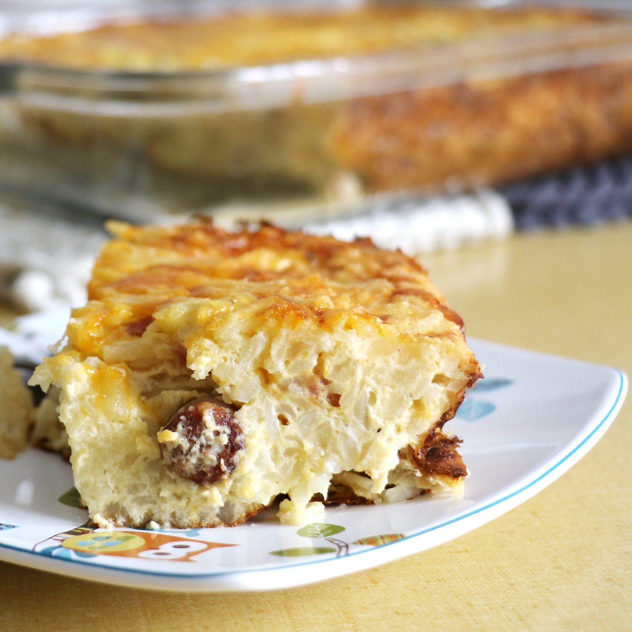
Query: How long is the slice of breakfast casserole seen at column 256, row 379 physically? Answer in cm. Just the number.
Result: 8.6
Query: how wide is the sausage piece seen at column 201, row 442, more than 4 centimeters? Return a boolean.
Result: False
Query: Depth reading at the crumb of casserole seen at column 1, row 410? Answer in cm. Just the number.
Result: 34.9
